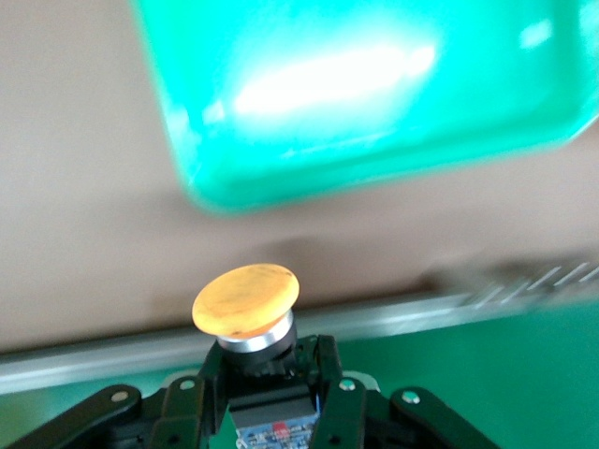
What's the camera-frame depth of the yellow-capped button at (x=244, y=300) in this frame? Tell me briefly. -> I'd estimate 131 mm.
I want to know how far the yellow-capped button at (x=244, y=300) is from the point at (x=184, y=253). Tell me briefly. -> Roughly 141 mm.
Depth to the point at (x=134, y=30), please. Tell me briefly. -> Looks like 226 mm.
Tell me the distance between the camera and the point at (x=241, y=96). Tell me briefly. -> Around 233 mm.
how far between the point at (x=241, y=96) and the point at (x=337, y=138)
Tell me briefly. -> About 68 mm.
